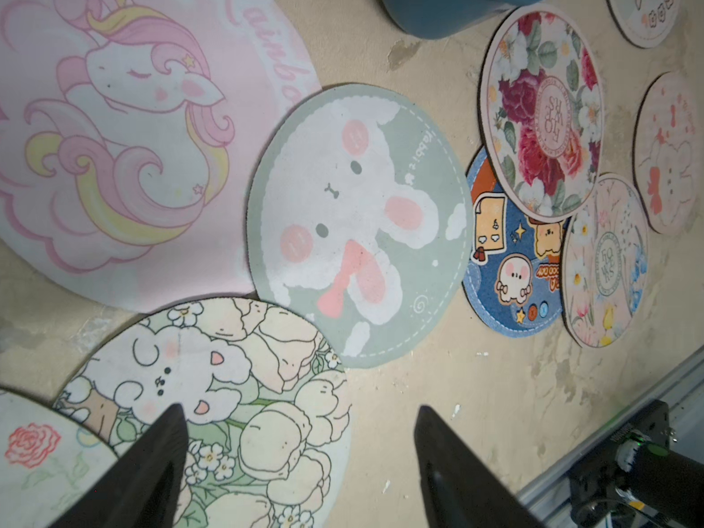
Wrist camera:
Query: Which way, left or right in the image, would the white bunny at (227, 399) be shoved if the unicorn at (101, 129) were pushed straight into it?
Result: right
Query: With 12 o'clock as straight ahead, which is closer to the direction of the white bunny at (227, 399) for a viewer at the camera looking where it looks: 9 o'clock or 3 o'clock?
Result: 9 o'clock
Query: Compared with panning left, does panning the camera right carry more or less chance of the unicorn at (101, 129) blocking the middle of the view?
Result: less
